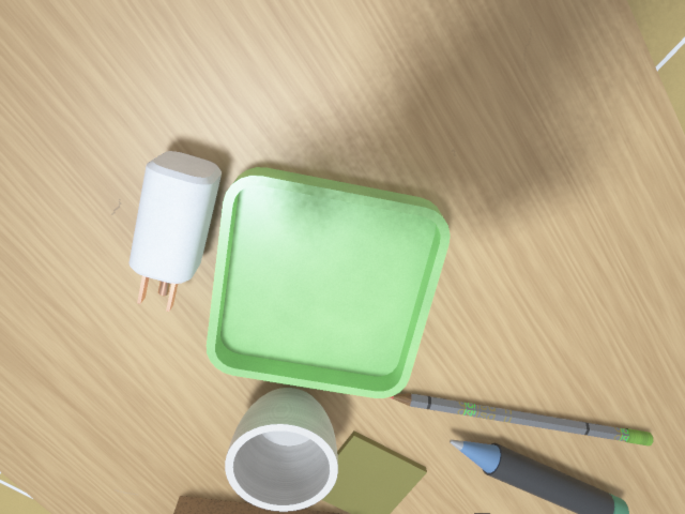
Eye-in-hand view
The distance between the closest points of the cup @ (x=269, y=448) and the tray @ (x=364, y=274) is 0.7 centimeters.
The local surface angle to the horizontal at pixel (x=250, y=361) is 88 deg.
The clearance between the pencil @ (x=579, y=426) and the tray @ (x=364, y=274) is 0.8 centimeters.
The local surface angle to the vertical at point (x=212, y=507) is 0 deg.
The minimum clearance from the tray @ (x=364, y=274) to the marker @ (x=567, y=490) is 4.7 centimeters.
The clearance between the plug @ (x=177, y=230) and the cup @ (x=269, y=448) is 6.4 centimeters.
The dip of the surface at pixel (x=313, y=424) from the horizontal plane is 88 deg.
